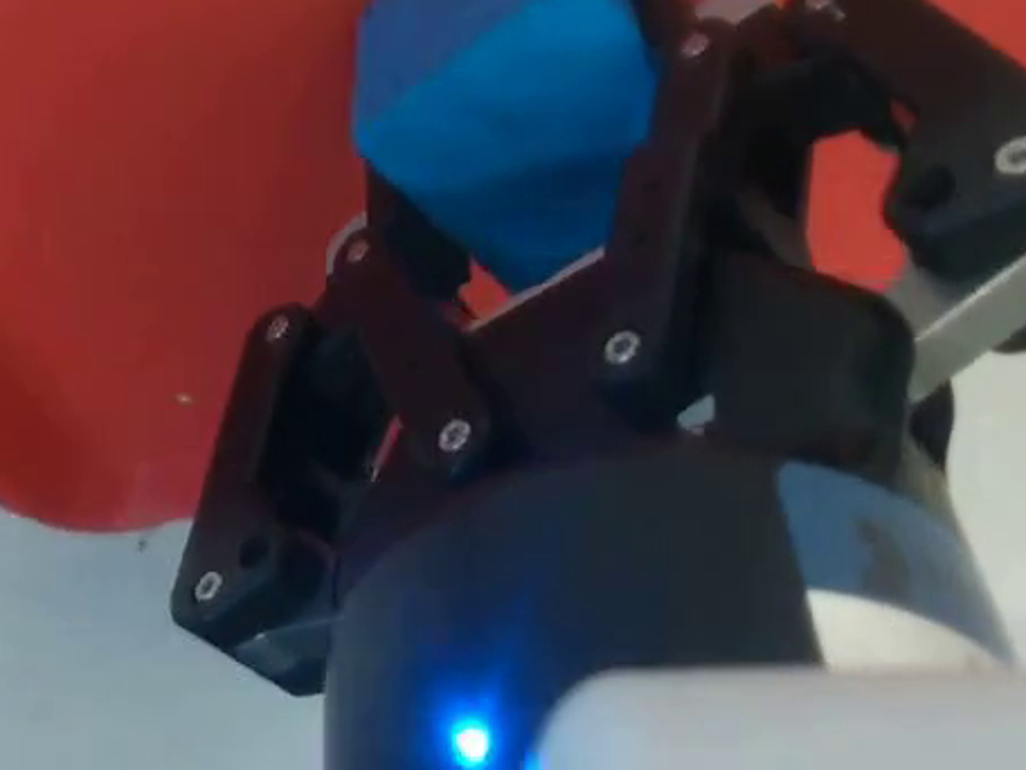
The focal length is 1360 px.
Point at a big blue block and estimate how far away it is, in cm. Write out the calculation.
Location: (507, 77)
Endpoints: (401, 189), (628, 4)
Span in pixels = √((628 − 401)² + (189 − 4)²) = 293 px
Real span ≈ 4.9 cm
Depth = focal length × real span / span in pixels = 1360 × 4.9 / 293 = 22.7 cm
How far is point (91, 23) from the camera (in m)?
0.297
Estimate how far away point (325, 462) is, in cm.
21.6
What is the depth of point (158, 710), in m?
0.483
